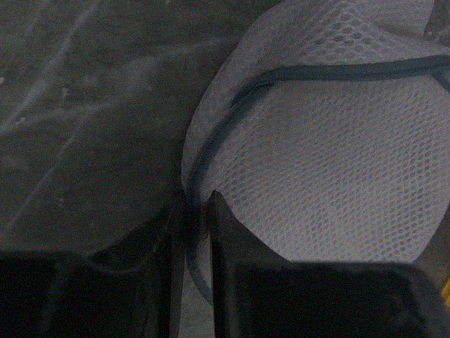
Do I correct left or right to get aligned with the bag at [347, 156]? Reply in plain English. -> The bag at [347, 156] is positioned to the gripper's right.
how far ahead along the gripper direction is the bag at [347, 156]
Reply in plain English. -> The gripper's remaining advance to be level with the bag at [347, 156] is 2.1 centimeters.
